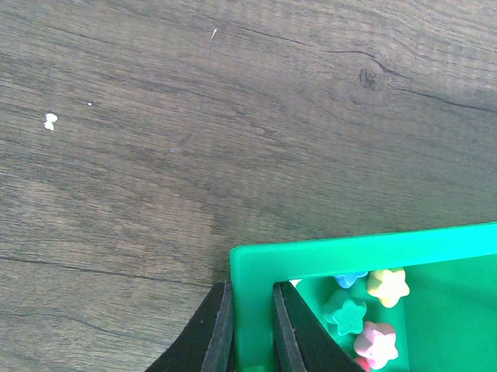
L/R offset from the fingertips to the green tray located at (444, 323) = 3.6 in right
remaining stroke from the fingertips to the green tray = 1.3 in
